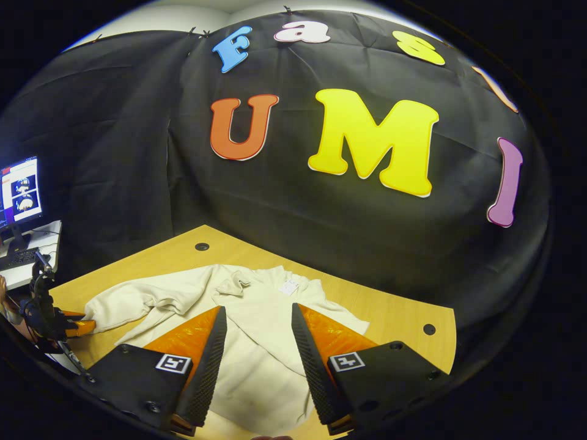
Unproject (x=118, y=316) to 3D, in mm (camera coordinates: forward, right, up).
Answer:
(266, -404, -267)

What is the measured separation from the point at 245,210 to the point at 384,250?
515 millimetres

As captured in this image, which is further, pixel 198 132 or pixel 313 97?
pixel 198 132

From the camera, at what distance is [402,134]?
0.438 meters

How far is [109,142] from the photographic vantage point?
0.553m

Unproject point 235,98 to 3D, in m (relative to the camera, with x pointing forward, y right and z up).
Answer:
(0.594, -0.198, 0.541)

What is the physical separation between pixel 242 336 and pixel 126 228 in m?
0.922

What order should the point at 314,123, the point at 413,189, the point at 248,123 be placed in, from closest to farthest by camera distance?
1. the point at 413,189
2. the point at 314,123
3. the point at 248,123

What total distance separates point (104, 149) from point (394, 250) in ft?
4.316

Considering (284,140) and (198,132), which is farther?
(198,132)

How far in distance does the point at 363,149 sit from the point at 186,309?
0.657 meters

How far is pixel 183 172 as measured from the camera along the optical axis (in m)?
0.810

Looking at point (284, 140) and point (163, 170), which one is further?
point (163, 170)

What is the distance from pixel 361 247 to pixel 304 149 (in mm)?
380

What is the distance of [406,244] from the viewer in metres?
0.519

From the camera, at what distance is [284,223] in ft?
2.193

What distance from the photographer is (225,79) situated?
57.8 cm

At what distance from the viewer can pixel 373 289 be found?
58.9 centimetres

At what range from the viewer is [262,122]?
59.0cm

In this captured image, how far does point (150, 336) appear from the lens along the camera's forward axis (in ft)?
0.834

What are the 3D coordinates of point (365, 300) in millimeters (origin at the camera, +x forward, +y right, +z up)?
(532, 233, -275)

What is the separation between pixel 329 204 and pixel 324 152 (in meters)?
0.177

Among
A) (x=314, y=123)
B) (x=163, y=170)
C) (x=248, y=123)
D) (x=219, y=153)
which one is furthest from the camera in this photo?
(x=163, y=170)
